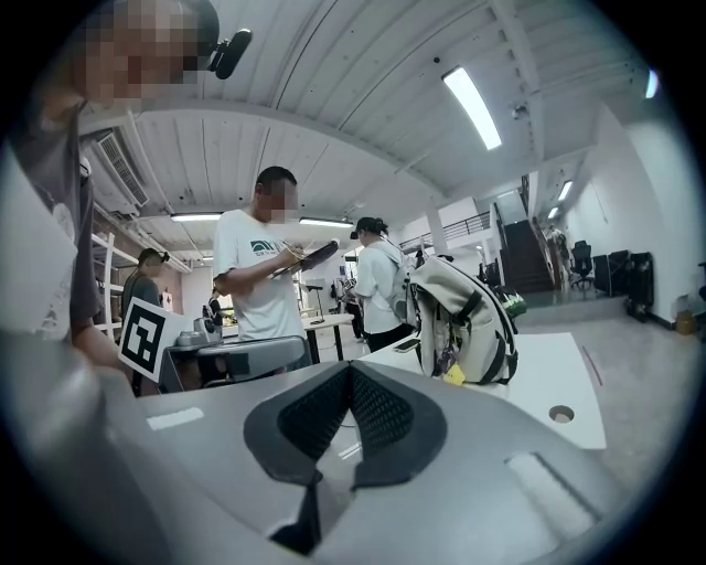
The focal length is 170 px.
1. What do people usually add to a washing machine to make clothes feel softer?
Fabric softener
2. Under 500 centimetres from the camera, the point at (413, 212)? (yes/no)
Yes.
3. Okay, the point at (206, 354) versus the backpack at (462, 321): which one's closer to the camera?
The point at (206, 354).
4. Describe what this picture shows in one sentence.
A fisheye view past a gripper's dark textured jaws shows several people standing in a bright indoor workspace, with a bag on a white table.
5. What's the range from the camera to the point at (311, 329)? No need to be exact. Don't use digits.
One hundred seventy-three centimetres.
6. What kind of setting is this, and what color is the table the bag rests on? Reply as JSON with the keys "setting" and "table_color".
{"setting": "indoor workspace", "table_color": "white"}
